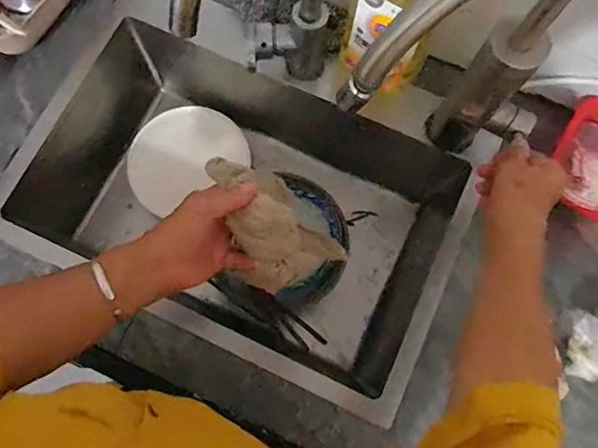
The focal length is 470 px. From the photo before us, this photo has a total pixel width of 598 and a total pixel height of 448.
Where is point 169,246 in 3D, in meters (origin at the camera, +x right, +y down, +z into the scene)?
(-0.113, 0.020, 0.409)

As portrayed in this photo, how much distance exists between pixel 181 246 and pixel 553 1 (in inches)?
14.41

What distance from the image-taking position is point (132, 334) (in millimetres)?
562

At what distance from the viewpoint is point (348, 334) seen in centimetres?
75.3

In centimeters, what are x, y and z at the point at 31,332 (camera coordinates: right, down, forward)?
(-20.7, 8.4, 36.2)

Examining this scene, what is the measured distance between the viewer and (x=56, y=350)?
37.0cm

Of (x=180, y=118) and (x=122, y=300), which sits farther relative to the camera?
(x=180, y=118)

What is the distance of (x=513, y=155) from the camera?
496 mm

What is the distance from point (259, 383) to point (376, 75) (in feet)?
1.281

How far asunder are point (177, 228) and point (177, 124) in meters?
0.426

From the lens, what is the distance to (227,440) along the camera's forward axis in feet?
1.233

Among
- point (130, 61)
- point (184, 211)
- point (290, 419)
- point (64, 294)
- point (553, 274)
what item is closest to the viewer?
point (64, 294)

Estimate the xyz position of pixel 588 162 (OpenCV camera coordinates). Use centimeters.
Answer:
(34.4, -7.4, 57.1)

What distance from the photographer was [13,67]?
2.013 feet

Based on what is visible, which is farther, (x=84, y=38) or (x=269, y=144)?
(x=269, y=144)

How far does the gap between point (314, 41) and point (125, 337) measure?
446 mm

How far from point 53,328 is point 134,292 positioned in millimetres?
66

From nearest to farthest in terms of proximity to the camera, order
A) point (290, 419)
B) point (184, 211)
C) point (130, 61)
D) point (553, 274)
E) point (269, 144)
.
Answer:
point (184, 211), point (290, 419), point (553, 274), point (130, 61), point (269, 144)

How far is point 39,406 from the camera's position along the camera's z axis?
302 millimetres

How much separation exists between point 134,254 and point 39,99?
15.38 inches

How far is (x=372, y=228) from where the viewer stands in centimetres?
79.7

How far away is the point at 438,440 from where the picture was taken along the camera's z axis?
359 mm
